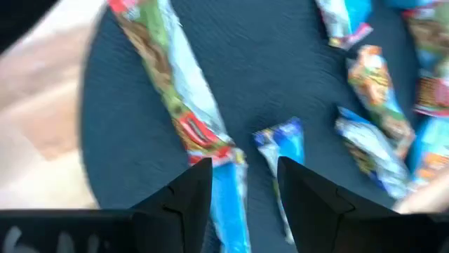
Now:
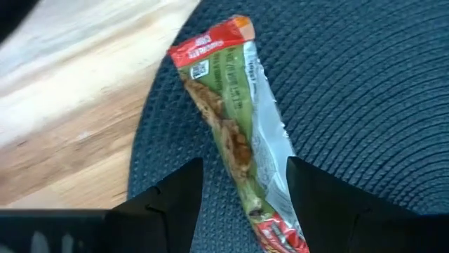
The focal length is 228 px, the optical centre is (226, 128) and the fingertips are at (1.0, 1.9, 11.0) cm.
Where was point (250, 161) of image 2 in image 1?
[171, 75]
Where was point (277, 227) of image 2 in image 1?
[192, 121]
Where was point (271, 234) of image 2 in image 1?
[189, 127]
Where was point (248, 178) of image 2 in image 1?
[170, 85]
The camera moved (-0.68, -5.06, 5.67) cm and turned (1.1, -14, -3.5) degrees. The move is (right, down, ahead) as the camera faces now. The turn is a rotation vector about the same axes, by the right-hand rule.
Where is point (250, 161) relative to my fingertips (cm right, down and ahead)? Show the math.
Same point in image 1: (171, 75)
Lens distortion: small
Without the rotation = (171, 75) rotated by (-1.1, 14, 3.5) degrees = (231, 79)
Shift in y = 79 - 161 = -82 px
Pixels from centre = 79 - 128 = -49 px
Depth = (focal length × move down - pixels from centre × move ahead) / shift = (228 × (-5.06) - (-49) × 5.67) / (-82) = (-1153.68 - (-277.83)) / (-82) = -875.85 / (-82) = 10.7 cm
Right of the camera = (x - centre x) × depth / focal length = (250 - 226) × 10.7 / 228 = 1.1 cm
Down from the camera = (y - centre y) × depth / focal length = (161 - 128) × 10.7 / 228 = 1.5 cm
From the fingertips = (right, down, depth) - fingertips = (1.1, 1.5, 10.7) - (1.0, 1.9, 11.0) = (0.1, -0.4, -0.3) cm
Between the fingers? yes
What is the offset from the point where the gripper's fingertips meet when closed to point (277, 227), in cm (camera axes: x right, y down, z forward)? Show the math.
Same point in image 1: (192, 121)
Lens distortion: small
Without the rotation = (192, 121) rotated by (-1.1, 14, 3.5) degrees = (248, 125)
Shift in y = 125 - 227 = -102 px
Pixels from centre = 125 - 128 = -3 px
Depth = (focal length × move down - pixels from centre × move ahead) / shift = (228 × (-5.06) - (-3) × 5.67) / (-102) = (-1153.68 - (-17.01)) / (-102) = -1136.67 / (-102) = 11.1 cm
Right of the camera = (x - centre x) × depth / focal length = (277 - 226) × 11.1 / 228 = 2.5 cm
Down from the camera = (y - centre y) × depth / focal length = (227 - 128) × 11.1 / 228 = 4.8 cm
From the fingertips = (right, down, depth) - fingertips = (2.5, 4.8, 11.1) - (1.0, 1.9, 11.0) = (1.5, 2.9, 0.1) cm
Between the fingers? no
